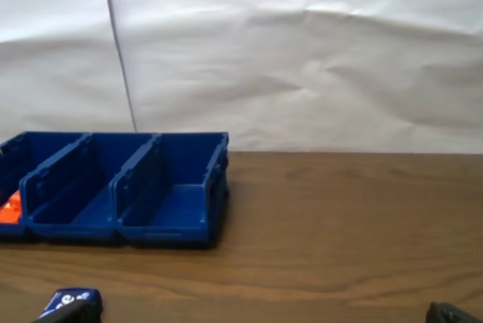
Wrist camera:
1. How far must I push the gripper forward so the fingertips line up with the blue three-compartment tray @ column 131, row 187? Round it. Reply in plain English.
Still 27 cm.
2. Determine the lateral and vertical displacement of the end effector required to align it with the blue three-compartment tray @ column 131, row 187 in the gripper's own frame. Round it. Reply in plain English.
The gripper should go 15 cm to the left and 10 cm down.
